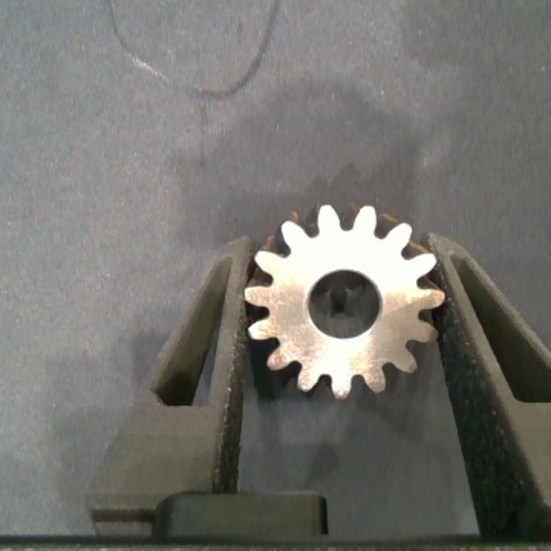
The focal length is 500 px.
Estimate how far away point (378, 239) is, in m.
0.103
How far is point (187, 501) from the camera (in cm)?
6.0
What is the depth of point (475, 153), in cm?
12.1
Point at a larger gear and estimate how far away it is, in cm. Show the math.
Position in the image: (342, 254)
Opposite edges: (326, 373), (366, 207)
Size in the image = sqrt((366 - 326)^2 + (373 - 207)^2) = 171 px
Real size ≈ 3.6 cm
Distance = focal length * real size / size in the image = 500 * 3.6 / 171 = 10.5 cm
